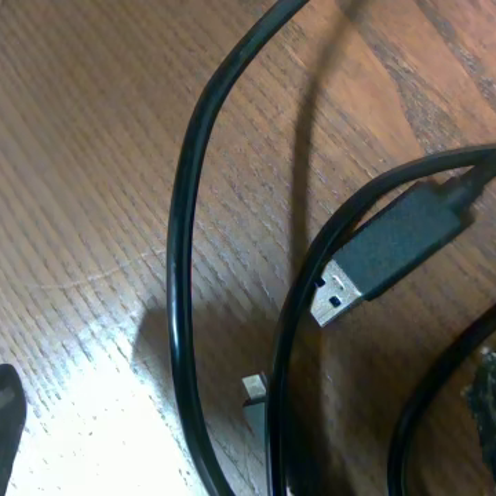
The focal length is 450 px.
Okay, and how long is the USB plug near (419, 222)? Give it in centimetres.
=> Probably 4.2 centimetres.
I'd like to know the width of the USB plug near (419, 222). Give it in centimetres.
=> About 1.5 centimetres.
